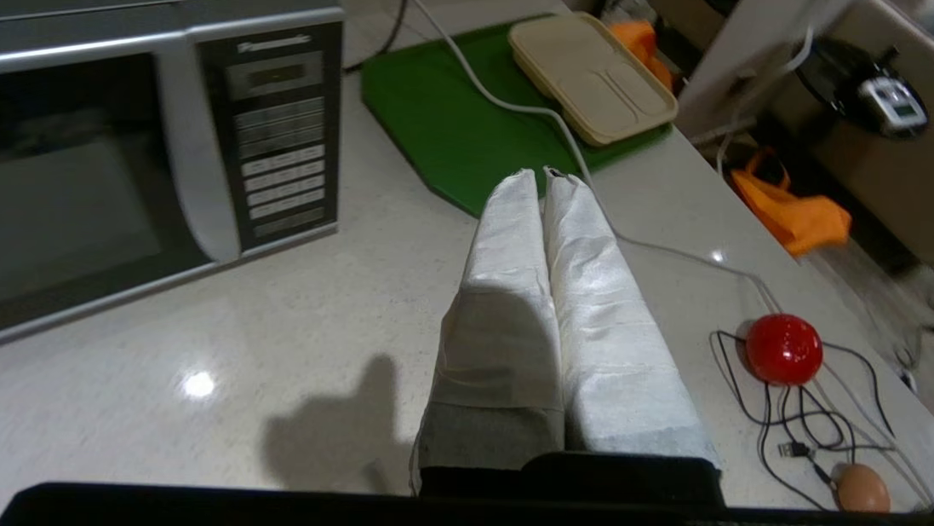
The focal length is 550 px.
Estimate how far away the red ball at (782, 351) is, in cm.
57.3
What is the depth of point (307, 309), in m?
0.536
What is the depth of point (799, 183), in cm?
186.6
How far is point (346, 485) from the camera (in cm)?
46.0
